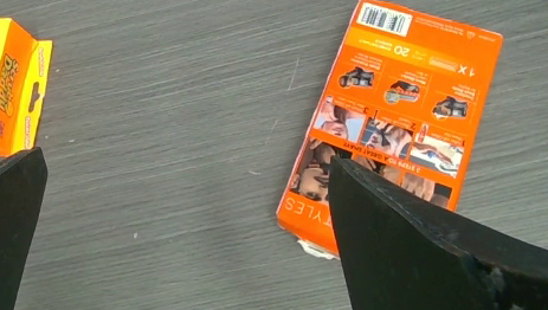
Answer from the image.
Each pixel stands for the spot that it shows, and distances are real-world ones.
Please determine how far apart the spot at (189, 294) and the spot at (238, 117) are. About 130 mm
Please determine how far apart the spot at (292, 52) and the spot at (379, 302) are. About 301 mm
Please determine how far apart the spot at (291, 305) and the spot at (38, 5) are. About 321 mm
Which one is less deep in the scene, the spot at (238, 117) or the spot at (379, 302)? The spot at (379, 302)
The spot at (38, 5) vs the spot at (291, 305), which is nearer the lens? The spot at (291, 305)
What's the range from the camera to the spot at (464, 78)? About 363 mm
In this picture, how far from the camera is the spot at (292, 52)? About 398 mm
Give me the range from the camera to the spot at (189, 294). About 352 mm
